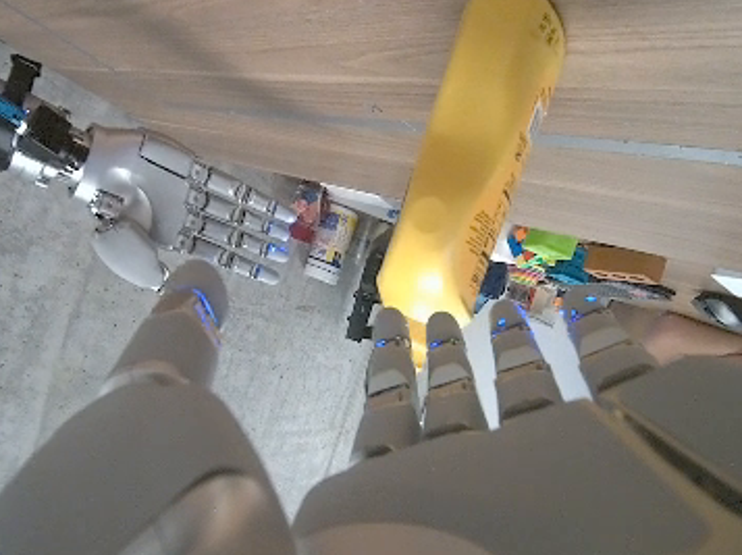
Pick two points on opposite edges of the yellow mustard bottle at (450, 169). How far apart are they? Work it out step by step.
Real size ≈ 5.4 cm
Endpoints: (415, 158), (514, 190)
Size in pixels = √((514 − 415)² + (190 − 158)²) = 104 px
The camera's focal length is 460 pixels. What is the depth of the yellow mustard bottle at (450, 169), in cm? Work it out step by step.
Depth = focal length × real size / size in pixels = 460 × 5.4 / 104 = 23.9 cm
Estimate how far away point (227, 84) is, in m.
0.516
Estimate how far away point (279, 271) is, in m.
1.326
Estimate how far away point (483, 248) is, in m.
0.244
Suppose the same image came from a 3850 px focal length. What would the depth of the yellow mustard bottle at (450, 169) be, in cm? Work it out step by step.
Depth = focal length × real size / size in pixels = 3850 × 5.4 / 104 = 199.9 cm
